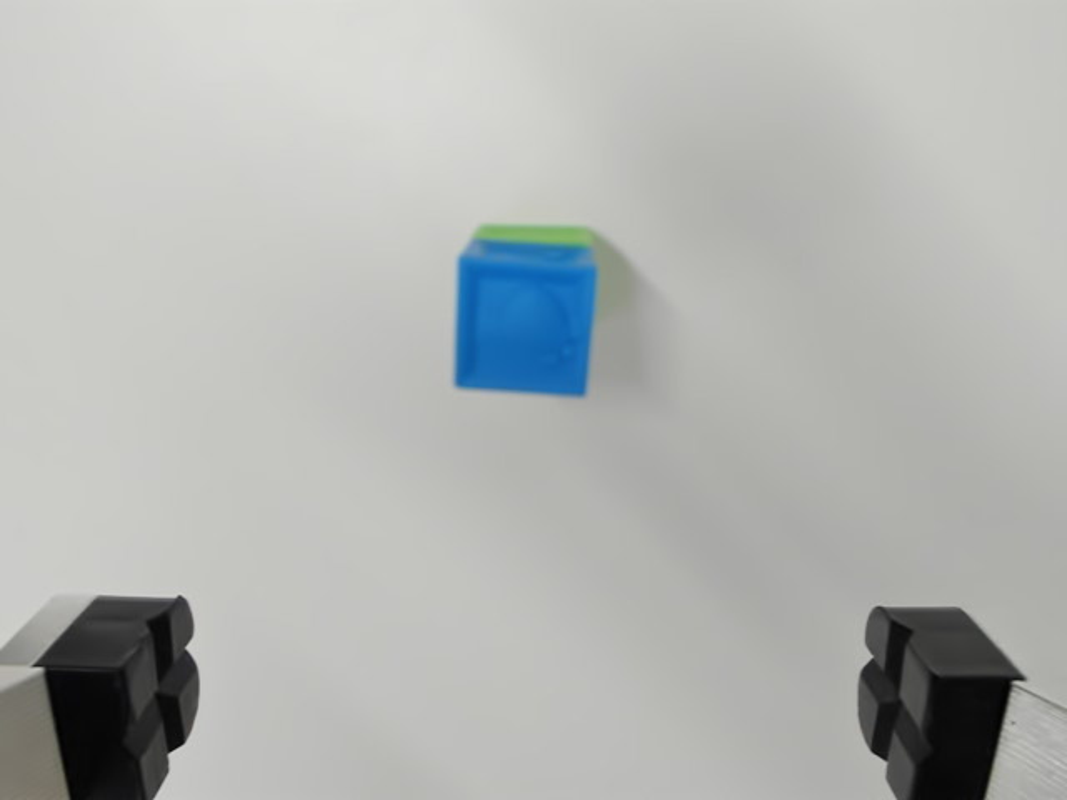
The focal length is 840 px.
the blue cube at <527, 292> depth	331 millimeters.
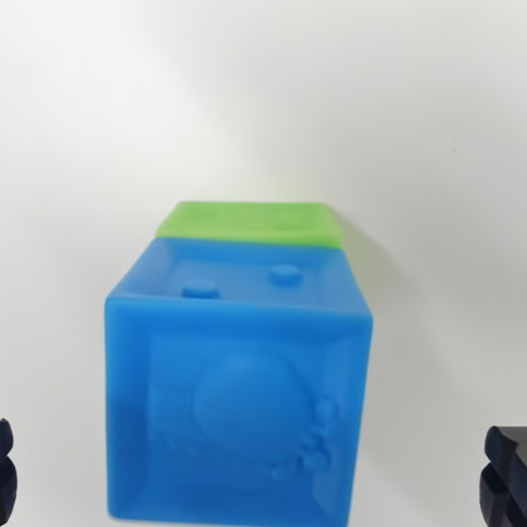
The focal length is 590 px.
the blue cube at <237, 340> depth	123 millimeters.
